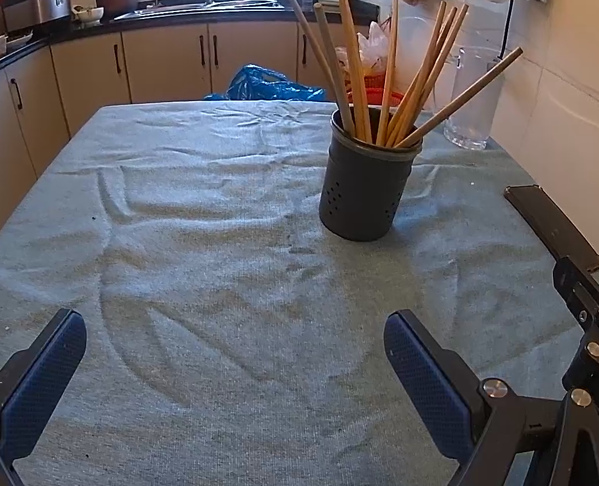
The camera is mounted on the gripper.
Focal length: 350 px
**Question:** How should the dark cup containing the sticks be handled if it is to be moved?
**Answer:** Grasp its sides and keep it upright.

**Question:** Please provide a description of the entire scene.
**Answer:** A table covered with a wrinkled, light blue-green cloth stands in a kitchen, with a dark perforated cup of wooden sticks upon it. A clear container and a dark flat object are near the right edge of the table, while a blue plastic bag is visible beyond its far edge. Pale cabinets with a dark countertop line the background, and two gripper fingers appear in the foreground.

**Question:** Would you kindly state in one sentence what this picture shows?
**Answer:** The picture shows a gripper over a cloth-covered kitchen table that holds a dark cup filled with wooden sticks.

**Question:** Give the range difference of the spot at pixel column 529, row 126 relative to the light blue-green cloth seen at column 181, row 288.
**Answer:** approx. 32.7 cm

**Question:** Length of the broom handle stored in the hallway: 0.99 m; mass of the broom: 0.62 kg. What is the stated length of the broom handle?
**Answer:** 0.99 m

